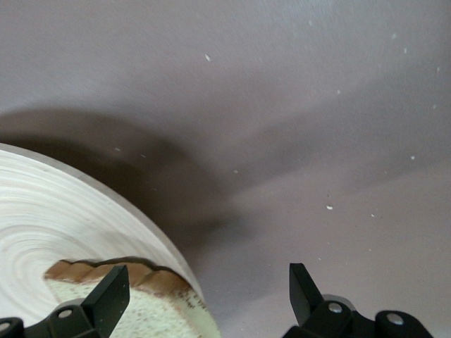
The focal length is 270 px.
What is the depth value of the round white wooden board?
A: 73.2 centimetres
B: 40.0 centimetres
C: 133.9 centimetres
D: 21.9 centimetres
D
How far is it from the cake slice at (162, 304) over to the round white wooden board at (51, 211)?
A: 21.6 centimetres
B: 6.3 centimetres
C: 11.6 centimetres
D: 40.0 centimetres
C
